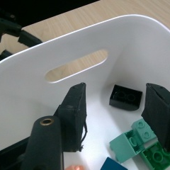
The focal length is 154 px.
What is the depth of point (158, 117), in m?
0.083
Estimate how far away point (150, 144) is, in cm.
20.9
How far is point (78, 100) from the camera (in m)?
0.081
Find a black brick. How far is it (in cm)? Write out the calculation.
Pixel: (126, 96)
Edge pixels: (111, 94), (140, 102)
Size in pixels = √((140 − 111)² + (102 − 94)²) = 30 px
Actual size ≈ 4.6 cm
Distance = focal length × actual size / size in pixels = 154 × 4.6 / 30 = 23.6 cm
